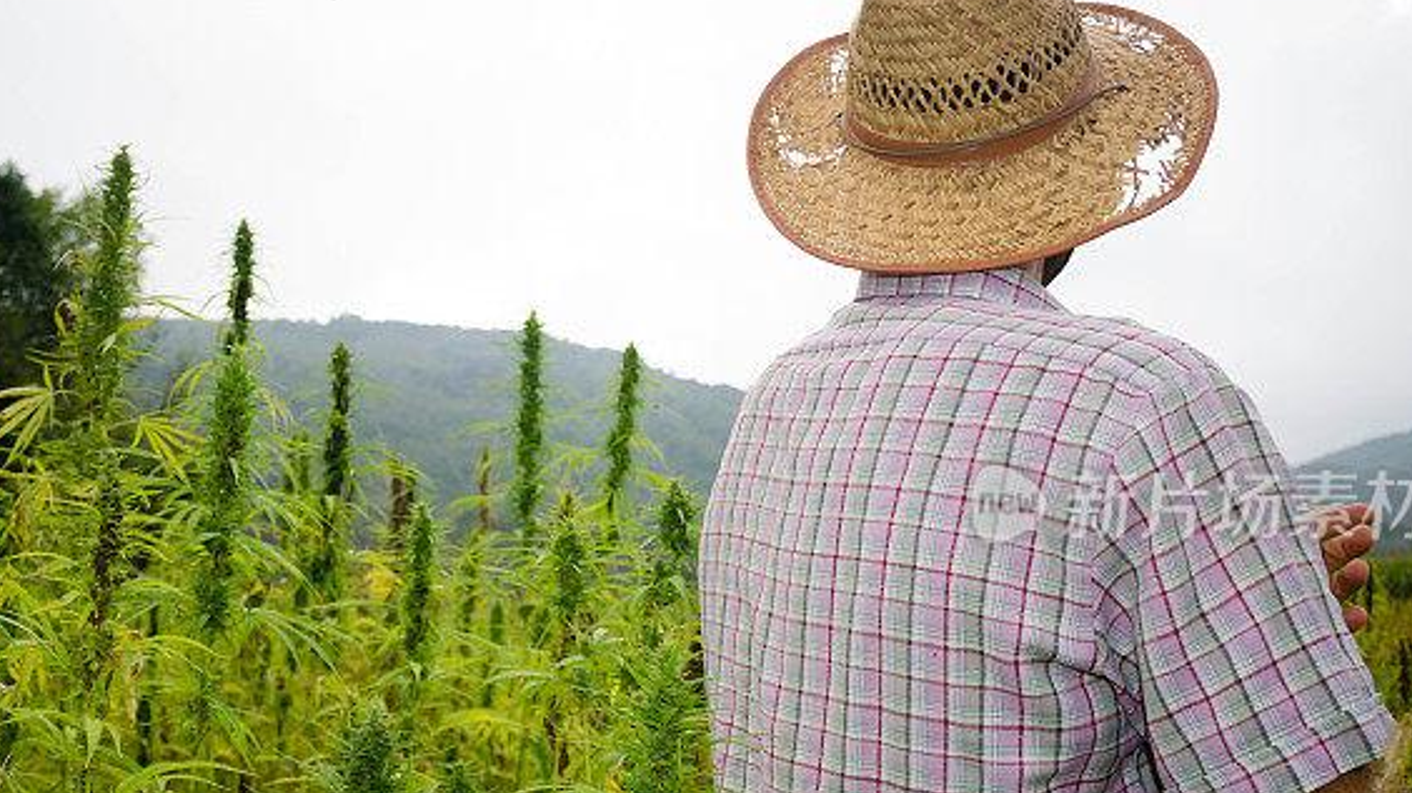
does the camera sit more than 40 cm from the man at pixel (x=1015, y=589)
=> yep
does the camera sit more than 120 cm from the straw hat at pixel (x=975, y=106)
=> nope
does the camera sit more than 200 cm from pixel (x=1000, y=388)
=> nope
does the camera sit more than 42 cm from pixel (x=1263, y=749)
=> yep
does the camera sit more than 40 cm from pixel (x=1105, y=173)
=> yep
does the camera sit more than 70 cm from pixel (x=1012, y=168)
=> yep
